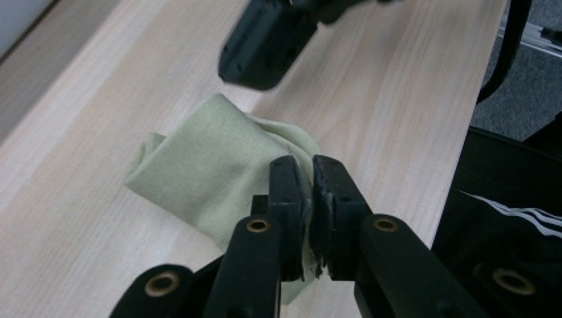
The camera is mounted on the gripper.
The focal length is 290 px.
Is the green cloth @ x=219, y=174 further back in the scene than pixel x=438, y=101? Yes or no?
no
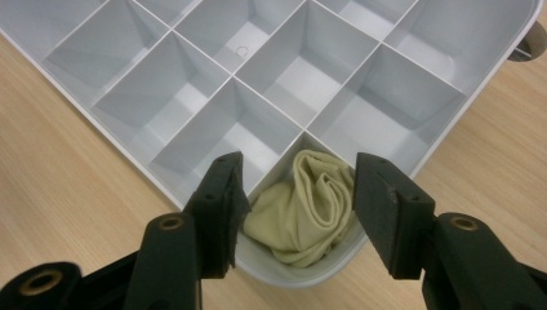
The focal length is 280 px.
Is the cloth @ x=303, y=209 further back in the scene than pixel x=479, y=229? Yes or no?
yes
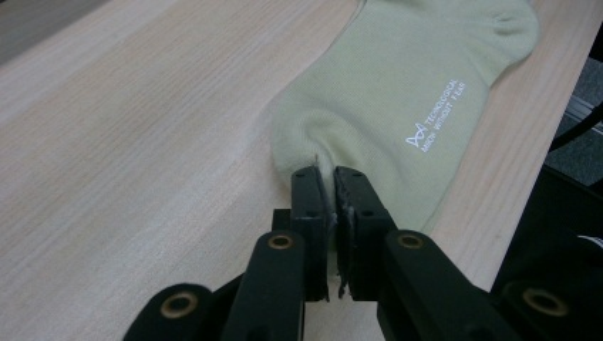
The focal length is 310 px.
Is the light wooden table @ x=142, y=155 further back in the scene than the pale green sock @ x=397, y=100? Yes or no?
no
